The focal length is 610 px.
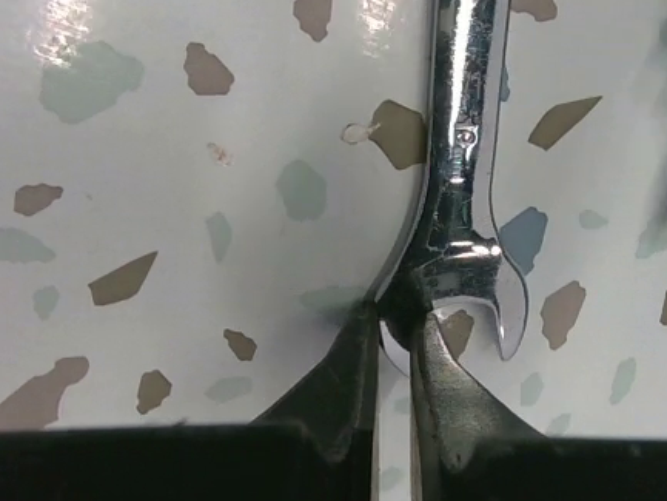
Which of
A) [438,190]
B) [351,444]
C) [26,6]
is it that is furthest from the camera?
[438,190]

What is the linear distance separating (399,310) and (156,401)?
65mm

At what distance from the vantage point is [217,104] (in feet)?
0.415

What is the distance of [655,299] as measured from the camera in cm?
15.9

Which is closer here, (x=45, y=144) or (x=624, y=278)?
(x=45, y=144)

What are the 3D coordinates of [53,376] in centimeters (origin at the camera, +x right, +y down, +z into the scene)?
(-6.6, 3.0, 15.0)

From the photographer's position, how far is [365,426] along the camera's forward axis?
80 millimetres

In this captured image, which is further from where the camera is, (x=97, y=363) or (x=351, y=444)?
(x=97, y=363)

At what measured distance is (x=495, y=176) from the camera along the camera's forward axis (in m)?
0.139

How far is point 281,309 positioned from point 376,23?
0.226ft

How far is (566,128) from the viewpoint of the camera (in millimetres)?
135

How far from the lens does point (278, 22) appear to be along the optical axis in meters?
0.121

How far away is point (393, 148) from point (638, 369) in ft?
0.334

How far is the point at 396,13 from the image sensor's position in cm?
12.2

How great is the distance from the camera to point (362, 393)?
93 millimetres

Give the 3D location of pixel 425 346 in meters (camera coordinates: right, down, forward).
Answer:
(0.018, 0.018, 0.115)

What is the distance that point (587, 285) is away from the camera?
155mm

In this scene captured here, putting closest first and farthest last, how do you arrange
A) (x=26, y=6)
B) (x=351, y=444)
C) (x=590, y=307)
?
(x=351, y=444) < (x=26, y=6) < (x=590, y=307)

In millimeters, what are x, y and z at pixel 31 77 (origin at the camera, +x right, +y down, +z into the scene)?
(-57, -33, 121)

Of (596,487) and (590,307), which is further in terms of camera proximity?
(590,307)

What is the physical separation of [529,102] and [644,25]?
30 millimetres

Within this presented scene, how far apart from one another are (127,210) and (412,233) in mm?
63
